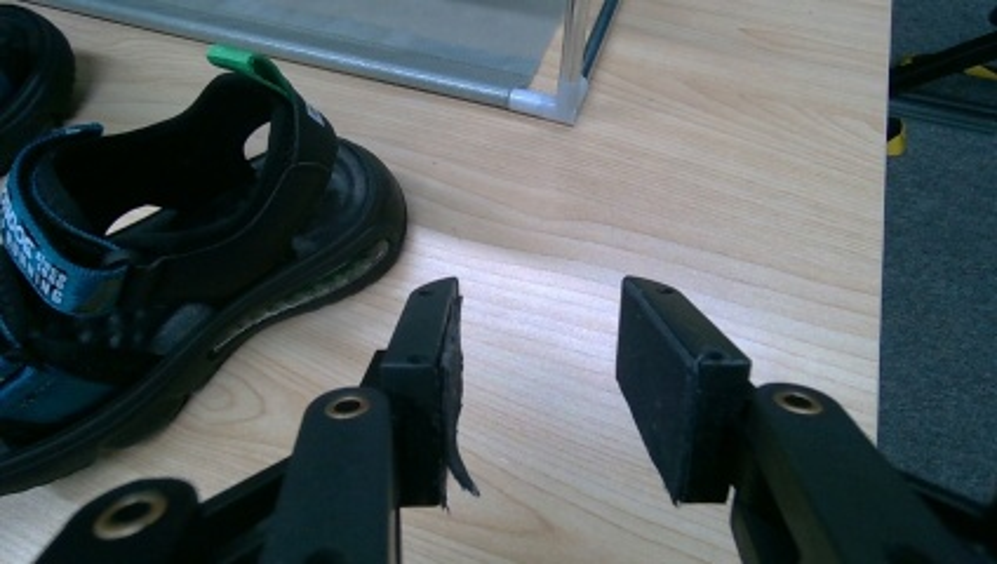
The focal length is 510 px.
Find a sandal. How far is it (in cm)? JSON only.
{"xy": [137, 299], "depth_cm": 15.1}
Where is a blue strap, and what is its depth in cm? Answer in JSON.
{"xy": [78, 287], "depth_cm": 13.5}
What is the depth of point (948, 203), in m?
1.014
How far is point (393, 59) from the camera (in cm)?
28.5
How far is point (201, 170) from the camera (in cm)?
19.8
